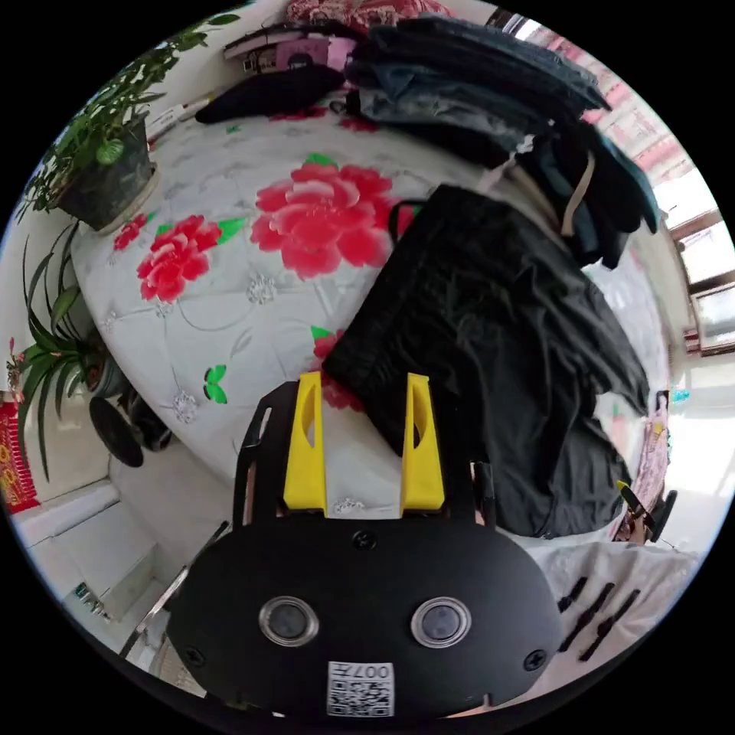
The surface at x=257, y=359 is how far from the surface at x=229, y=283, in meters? 0.116 meters
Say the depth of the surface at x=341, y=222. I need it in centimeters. 26.8 centimeters
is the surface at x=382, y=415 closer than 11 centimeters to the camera no
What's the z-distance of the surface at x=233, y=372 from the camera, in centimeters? 22.4 centimeters
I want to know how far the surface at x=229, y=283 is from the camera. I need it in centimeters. 23.5 centimeters
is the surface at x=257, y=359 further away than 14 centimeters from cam yes
